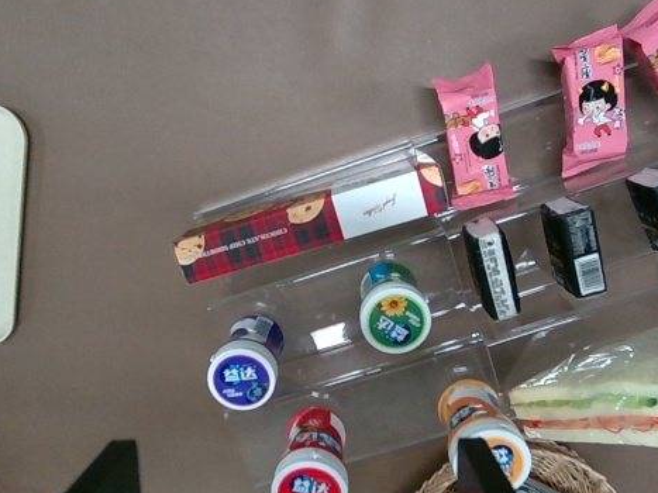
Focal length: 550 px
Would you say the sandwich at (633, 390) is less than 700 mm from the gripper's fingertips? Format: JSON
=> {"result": true}
